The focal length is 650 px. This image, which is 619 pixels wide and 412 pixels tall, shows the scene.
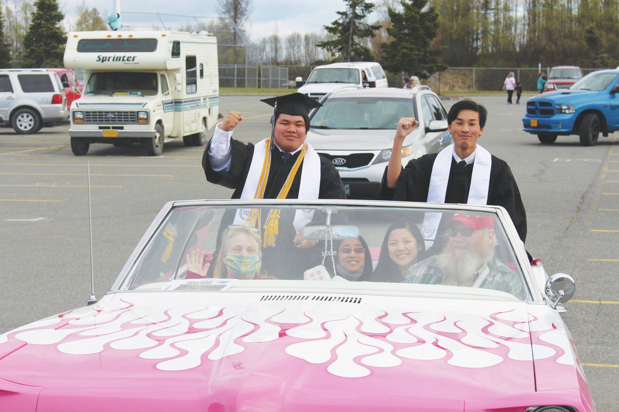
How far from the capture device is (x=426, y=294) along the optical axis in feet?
9.12

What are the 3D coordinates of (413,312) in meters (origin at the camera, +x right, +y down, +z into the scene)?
(0.41, 0.42, 2.55)

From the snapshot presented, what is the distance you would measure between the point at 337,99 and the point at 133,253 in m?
8.42

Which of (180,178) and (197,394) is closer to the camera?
(197,394)

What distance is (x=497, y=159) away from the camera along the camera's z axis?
4.13 metres

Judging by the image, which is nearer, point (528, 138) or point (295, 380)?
point (295, 380)

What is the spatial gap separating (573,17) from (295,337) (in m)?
75.7

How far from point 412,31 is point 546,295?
51115mm

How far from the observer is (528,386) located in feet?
6.20

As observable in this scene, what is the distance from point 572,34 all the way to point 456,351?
231ft

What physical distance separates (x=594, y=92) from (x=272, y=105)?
1564cm

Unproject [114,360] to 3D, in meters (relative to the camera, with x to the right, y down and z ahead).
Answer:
(-0.63, 0.50, 2.08)

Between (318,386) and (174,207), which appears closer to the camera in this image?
(318,386)

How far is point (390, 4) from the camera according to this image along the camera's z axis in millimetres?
75188

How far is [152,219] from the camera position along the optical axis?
30.1 feet

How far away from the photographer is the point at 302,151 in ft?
13.5

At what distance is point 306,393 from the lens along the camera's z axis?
1854mm

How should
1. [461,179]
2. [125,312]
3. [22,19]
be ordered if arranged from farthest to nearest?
[22,19], [461,179], [125,312]

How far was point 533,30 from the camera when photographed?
230 ft

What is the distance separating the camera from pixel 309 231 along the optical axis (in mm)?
3080

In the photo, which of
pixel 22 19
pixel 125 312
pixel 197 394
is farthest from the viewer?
pixel 22 19

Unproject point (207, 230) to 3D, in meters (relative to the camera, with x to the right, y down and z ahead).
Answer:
(-0.51, 0.12, 3.24)

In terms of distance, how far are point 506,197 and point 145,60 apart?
526 inches
